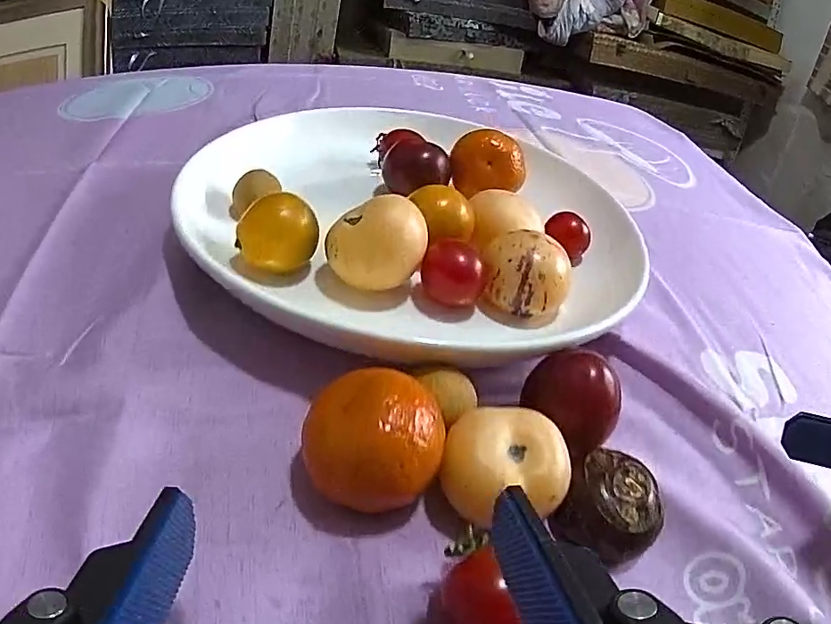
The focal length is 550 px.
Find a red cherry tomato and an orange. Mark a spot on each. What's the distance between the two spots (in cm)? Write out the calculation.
Red cherry tomato: pixel (478, 603), depth ≈ 13.8 cm
Orange: pixel (374, 433), depth ≈ 16.1 cm
Gap across the image ≈ 5.4 cm
Depth gap = 16.1 − 13.8 = 2.3 cm
Distance = √(gap across the image² + depth gap²) = √(5.4² + 2.3²) = 5.9 cm
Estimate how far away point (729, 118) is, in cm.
123.1
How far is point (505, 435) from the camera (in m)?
0.17
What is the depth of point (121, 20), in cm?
106.6
